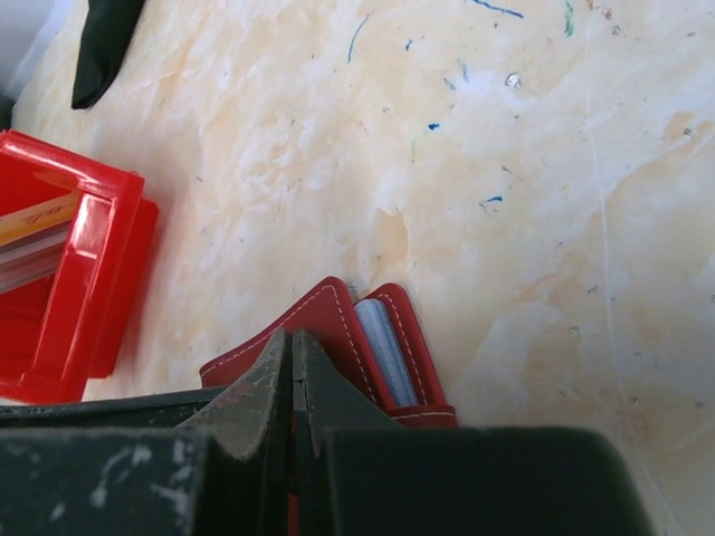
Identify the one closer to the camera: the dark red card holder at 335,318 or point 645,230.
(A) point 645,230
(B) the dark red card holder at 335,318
A
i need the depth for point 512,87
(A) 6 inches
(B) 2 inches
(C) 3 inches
A
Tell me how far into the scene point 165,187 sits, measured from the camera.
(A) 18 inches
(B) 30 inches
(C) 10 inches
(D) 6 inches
C
